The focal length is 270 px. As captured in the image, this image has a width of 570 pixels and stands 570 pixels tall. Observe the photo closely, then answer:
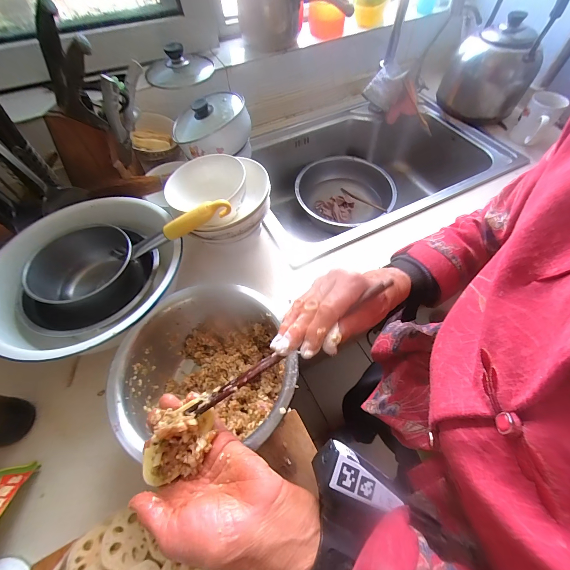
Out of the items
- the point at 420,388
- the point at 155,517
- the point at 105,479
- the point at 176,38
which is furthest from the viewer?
the point at 176,38

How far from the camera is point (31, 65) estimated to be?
59.2cm

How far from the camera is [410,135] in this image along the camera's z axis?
0.87m

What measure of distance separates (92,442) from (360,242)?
1.878 feet

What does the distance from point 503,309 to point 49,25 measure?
0.65 m

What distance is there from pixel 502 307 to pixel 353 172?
818 mm

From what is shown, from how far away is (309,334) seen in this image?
0.775ft

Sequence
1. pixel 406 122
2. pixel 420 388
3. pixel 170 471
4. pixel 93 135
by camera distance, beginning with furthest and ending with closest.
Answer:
pixel 406 122, pixel 93 135, pixel 420 388, pixel 170 471

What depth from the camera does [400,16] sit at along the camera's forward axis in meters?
0.69

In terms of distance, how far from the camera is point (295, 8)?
2.176 ft

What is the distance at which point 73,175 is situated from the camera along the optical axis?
588 mm

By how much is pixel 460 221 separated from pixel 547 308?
0.711 feet

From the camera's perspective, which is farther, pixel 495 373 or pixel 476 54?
pixel 476 54

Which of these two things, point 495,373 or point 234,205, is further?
point 234,205

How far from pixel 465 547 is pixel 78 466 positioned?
1.609 feet

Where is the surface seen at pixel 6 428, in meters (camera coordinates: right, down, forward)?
(-0.390, 0.200, 0.391)

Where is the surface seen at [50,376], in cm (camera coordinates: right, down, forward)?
(-37.9, 14.7, 45.0)

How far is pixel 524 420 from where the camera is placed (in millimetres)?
156

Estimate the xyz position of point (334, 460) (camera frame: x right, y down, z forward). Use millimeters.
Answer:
(36, 128, 200)

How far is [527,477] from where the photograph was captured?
0.15 m

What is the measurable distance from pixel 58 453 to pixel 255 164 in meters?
0.56

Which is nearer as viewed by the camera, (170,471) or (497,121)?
(170,471)

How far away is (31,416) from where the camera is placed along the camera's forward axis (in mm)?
422
